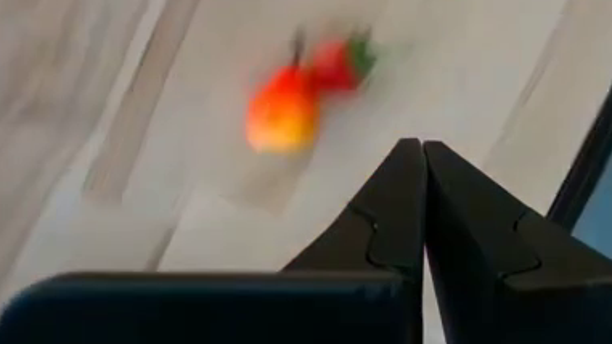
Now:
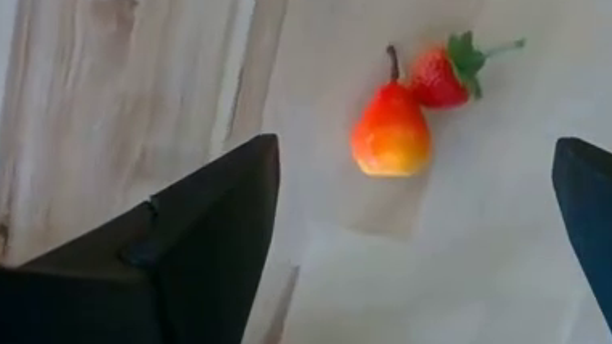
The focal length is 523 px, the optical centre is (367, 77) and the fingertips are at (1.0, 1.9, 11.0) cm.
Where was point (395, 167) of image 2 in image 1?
[282, 145]
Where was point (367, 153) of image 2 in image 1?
[261, 125]
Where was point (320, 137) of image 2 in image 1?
[217, 107]
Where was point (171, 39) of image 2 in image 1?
out of view
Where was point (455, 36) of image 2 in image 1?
[358, 27]
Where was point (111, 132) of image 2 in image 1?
[6, 69]
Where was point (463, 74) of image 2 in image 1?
[359, 63]
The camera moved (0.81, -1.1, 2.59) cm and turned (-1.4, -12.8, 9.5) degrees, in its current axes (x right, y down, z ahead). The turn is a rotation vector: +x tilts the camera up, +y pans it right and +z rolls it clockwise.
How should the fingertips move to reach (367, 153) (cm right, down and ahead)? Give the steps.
In image 1: (261, 125)
Lens distortion: small
Without the rotation = (261, 125) rotated by (1.4, 12.8, -9.5) degrees = (387, 118)
Shift in y = 118 - 153 = -35 px
Pixels from centre = 118 - 77 = 41 px
Depth = (focal length * move down - pixels from centre * move ahead) / shift = (523 * (-1.1) - 41 * 2.59) / (-35) = (-575.3 - 106.19) / (-35) = -681.49 / (-35) = 19.5 cm
Right of the camera = (x - centre x) * depth / focal length = (367 - 367) * 19.5 / 523 = 0.0 cm
Down from the camera = (y - centre y) * depth / focal length = (153 - 77) * 19.5 / 523 = 2.8 cm
From the fingertips = (right, down, depth) - fingertips = (0.0, 2.8, 19.5) - (1.0, 1.9, 11.0) = (-1.0, 0.9, 8.5) cm
If I closed now, would that point be between the fingertips? no
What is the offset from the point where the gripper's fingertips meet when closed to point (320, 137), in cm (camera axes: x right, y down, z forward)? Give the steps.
In image 1: (217, 107)
Lens distortion: small
Without the rotation = (217, 107) rotated by (1.4, 12.8, -9.5) degrees = (343, 107)
Shift in y = 107 - 137 = -30 px
Pixels from centre = 107 - 77 = 30 px
Depth = (focal length * move down - pixels from centre * move ahead) / shift = (523 * (-1.1) - 30 * 2.59) / (-30) = (-575.3 - 77.7) / (-30) = -653 / (-30) = 21.8 cm
Right of the camera = (x - centre x) * depth / focal length = (320 - 367) * 21.8 / 523 = -2.0 cm
Down from the camera = (y - centre y) * depth / focal length = (137 - 77) * 21.8 / 523 = 2.5 cm
From the fingertips = (right, down, depth) - fingertips = (-2.0, 2.5, 21.8) - (1.0, 1.9, 11.0) = (-3.0, 0.6, 10.8) cm
If I closed now, would that point be between the fingertips? no
